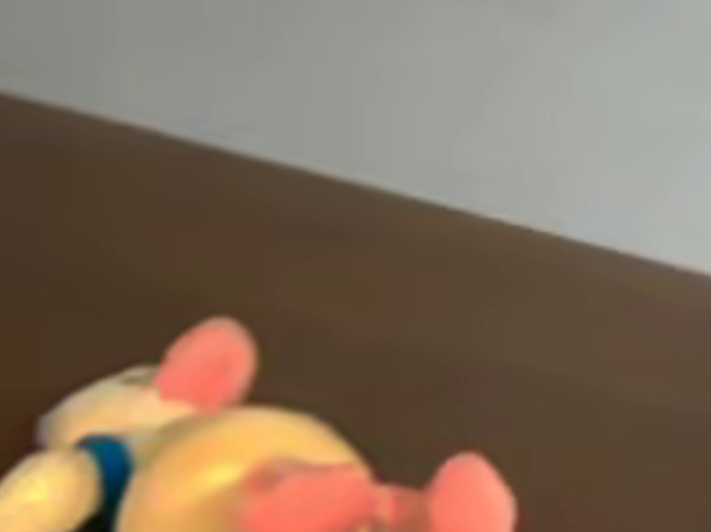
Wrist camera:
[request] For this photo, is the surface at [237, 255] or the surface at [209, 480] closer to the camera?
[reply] the surface at [209, 480]
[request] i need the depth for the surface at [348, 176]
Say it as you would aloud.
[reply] sixty-three centimetres
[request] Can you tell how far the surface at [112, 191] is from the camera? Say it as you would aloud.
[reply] fifty-seven centimetres
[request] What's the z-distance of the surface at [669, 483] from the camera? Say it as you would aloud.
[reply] forty-two centimetres
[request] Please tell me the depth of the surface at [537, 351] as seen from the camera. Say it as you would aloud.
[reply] fifty centimetres
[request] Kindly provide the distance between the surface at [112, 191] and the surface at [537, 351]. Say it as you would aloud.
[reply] twenty-one centimetres
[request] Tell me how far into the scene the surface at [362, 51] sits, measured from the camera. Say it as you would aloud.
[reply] sixty centimetres
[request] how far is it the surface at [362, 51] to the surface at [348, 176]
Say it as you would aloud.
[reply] seven centimetres
